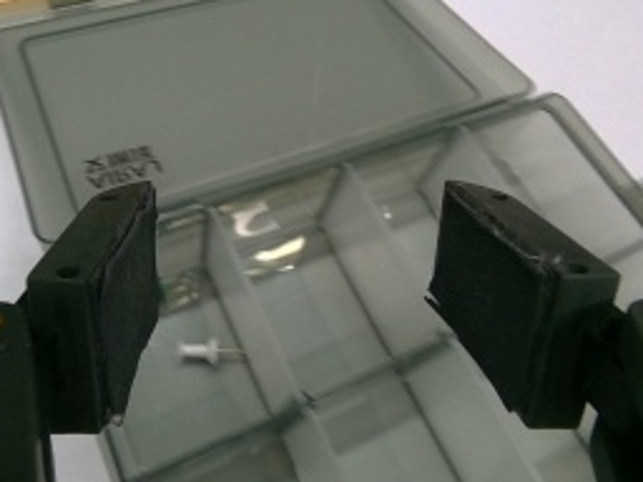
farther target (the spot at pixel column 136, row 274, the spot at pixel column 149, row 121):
the spot at pixel column 149, row 121
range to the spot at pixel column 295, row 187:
0.183 meters
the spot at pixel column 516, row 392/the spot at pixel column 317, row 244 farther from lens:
the spot at pixel column 317, row 244
